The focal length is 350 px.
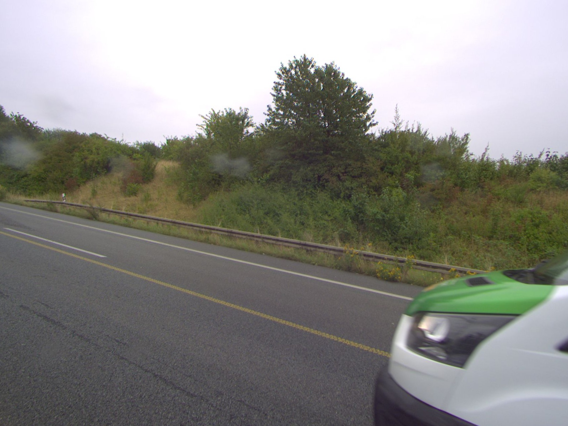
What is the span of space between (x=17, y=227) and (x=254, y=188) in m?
12.3

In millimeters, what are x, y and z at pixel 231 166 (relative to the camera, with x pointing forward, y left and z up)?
(28957, 4255, 3655)

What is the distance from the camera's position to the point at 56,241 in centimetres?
1059

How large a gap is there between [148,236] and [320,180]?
11.1 metres

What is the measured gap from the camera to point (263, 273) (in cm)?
950

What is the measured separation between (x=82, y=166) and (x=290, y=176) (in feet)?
80.9

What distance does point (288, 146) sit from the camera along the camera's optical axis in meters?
25.3

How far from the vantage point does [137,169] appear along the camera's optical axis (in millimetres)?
32412

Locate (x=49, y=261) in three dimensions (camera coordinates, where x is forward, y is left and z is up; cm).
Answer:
(757, 493, -99)

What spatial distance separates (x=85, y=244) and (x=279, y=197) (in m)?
11.0

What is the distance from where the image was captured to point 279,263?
39.8 feet

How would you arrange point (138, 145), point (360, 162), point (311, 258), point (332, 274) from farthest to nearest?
point (138, 145), point (360, 162), point (311, 258), point (332, 274)

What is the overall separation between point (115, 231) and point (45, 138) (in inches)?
1563

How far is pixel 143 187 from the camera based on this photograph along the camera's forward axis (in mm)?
31055

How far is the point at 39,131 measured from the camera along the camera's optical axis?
49756mm

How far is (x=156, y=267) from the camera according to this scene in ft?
27.5

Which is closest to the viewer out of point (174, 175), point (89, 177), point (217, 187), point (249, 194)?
point (249, 194)

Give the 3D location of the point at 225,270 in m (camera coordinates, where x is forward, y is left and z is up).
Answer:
(9.31, 1.52, -1.46)

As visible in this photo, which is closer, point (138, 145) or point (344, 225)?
point (344, 225)

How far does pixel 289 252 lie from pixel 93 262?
7.93m

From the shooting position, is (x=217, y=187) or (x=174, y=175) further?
(x=174, y=175)

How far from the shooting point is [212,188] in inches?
1075

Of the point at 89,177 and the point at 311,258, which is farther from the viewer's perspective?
the point at 89,177
